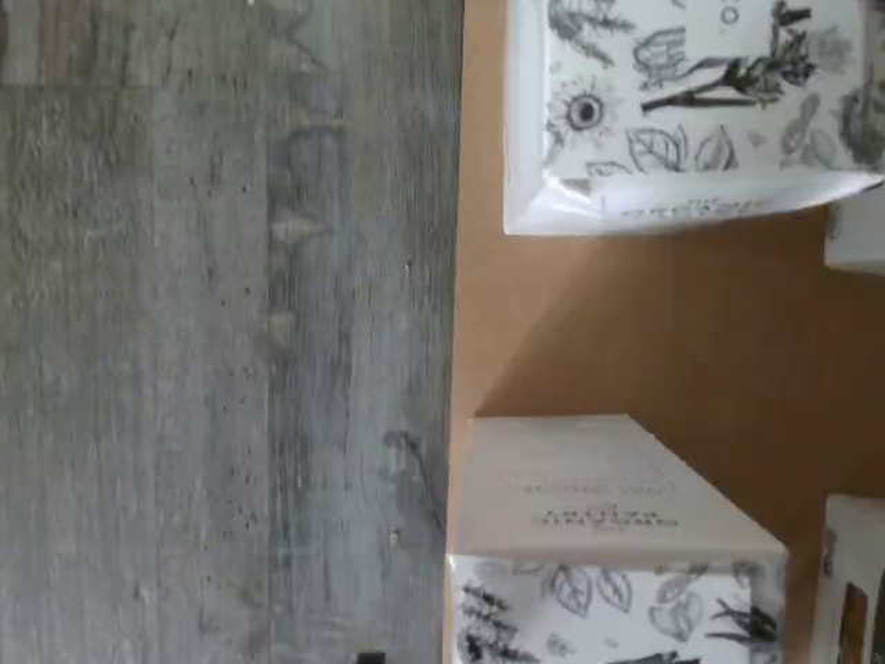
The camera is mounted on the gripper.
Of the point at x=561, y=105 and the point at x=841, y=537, the point at x=561, y=105 is higher.
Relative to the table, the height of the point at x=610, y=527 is 17.0 cm.
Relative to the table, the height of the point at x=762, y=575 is 18.8 cm.
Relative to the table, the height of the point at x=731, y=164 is 19.0 cm.
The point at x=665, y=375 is 0.0 cm above the table.
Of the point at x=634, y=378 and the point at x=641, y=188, the point at x=641, y=188 is higher.
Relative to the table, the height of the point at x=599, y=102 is 18.7 cm.
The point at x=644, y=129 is 18.9 cm above the table.
